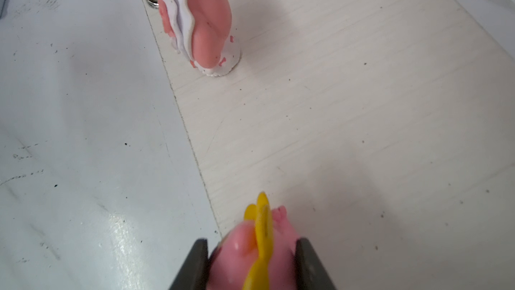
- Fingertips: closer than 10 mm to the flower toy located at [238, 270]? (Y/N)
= N.
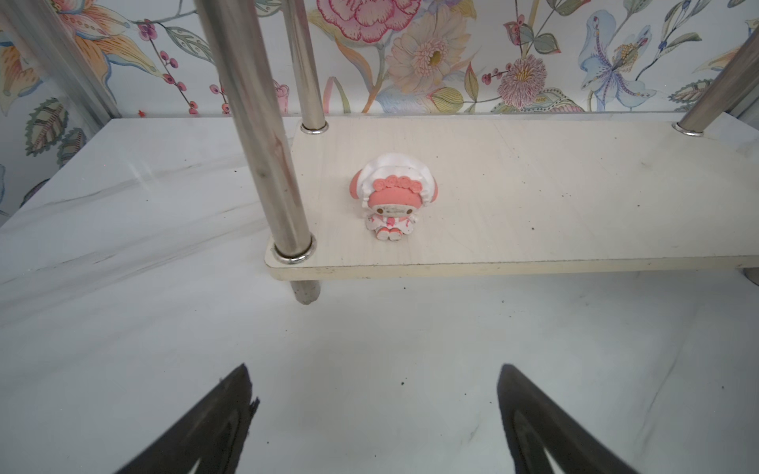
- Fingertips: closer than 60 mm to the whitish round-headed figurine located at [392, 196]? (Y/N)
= N.
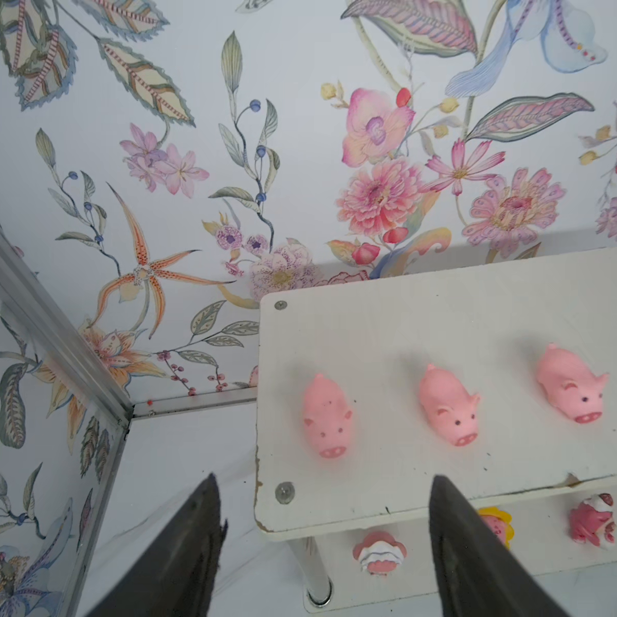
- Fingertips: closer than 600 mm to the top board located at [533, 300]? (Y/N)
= Y.
